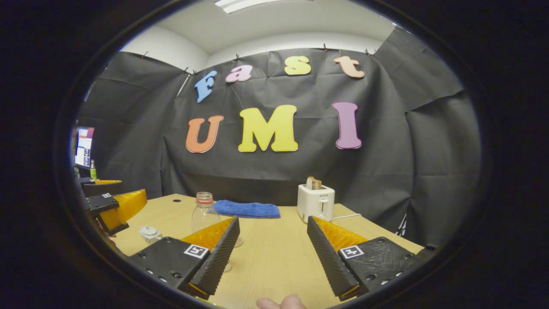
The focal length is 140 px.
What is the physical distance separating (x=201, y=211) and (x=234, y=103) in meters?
0.912

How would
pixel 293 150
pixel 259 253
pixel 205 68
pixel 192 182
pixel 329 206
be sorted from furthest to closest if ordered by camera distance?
1. pixel 205 68
2. pixel 192 182
3. pixel 293 150
4. pixel 329 206
5. pixel 259 253

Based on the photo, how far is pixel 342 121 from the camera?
692 mm

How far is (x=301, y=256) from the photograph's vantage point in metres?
0.289

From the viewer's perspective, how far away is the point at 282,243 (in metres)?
0.373

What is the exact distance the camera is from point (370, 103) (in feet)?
2.147

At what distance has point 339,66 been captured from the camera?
747 mm

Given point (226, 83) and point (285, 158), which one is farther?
point (226, 83)

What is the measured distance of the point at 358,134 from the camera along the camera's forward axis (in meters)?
0.665

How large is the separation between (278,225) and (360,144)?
638mm

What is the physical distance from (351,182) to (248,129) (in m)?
0.718

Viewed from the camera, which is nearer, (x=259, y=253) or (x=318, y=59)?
(x=259, y=253)

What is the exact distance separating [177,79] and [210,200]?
5.612 feet

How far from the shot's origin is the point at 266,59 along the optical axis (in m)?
0.921

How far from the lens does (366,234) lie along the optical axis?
1.145ft

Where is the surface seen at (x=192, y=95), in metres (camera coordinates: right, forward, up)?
(-0.808, 1.023, 0.696)

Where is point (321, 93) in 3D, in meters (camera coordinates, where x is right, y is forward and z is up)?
(0.296, 0.764, 0.476)
